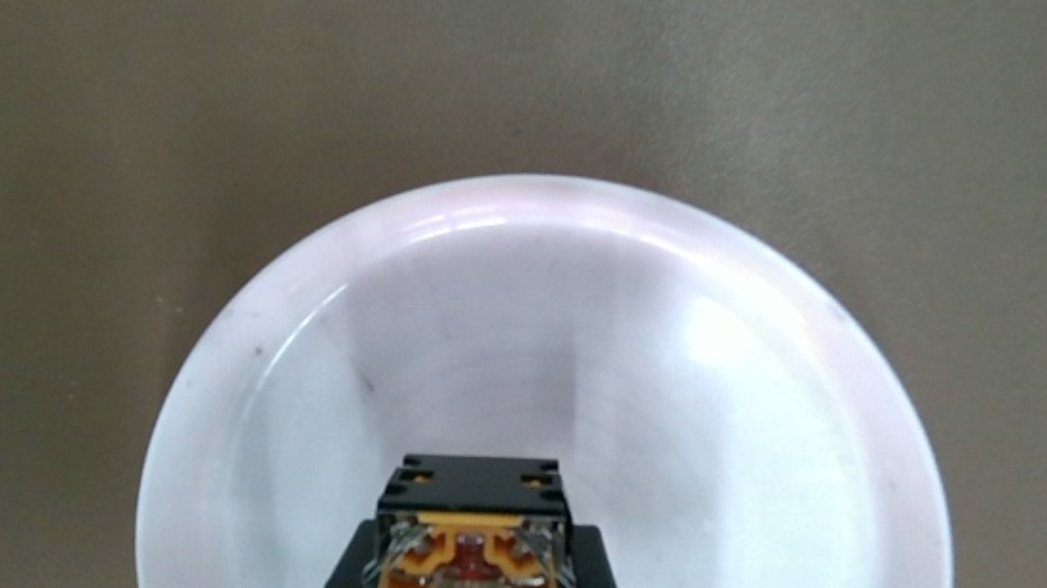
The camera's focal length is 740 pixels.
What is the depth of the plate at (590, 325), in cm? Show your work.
Real size: about 17.1 cm
Opposite edges: (170, 387), (936, 469)
Apparent size = sqrt((936 - 170)^2 + (469 - 387)^2) = 770 px
Depth = focal length * real size / apparent size = 740 * 17.1 / 770 = 16.4 cm
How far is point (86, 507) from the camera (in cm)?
19.2
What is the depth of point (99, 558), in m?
0.194
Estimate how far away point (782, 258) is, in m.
0.154
